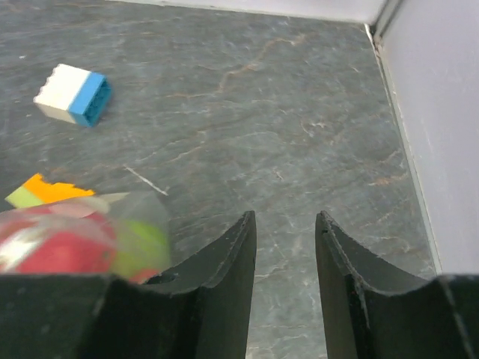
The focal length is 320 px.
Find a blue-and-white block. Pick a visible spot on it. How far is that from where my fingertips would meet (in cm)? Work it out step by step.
Where the fingertips would meet: pixel (285, 217), depth ~ 15.0 cm
Blue-and-white block: pixel (71, 100), depth ~ 39.7 cm
Forward = object depth - fingertip depth = 39.7 - 15.0 = 24.7 cm
Right of the fingertips ~ -26.7 cm
Down from the fingertips ~ -11.6 cm
Straight-line distance = sqrt(forward**2 + right**2 + down**2) = sqrt(24.7**2 + (-26.7)**2 + (-11.6)**2) = 38.2 cm
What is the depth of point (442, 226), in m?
0.45
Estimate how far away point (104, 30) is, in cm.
48.5
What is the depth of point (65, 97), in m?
0.40
